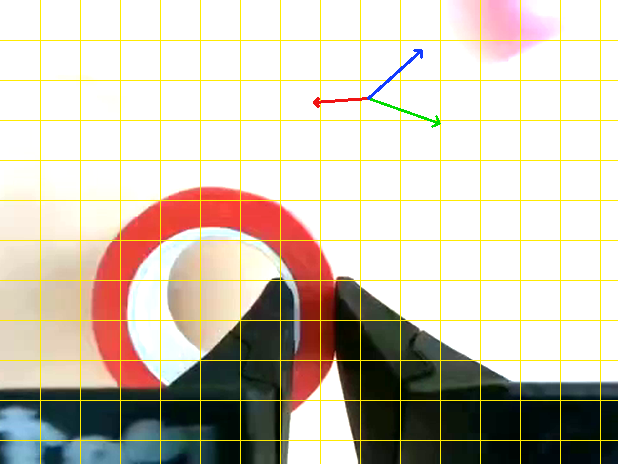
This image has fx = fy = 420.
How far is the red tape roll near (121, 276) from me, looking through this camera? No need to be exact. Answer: 4 inches
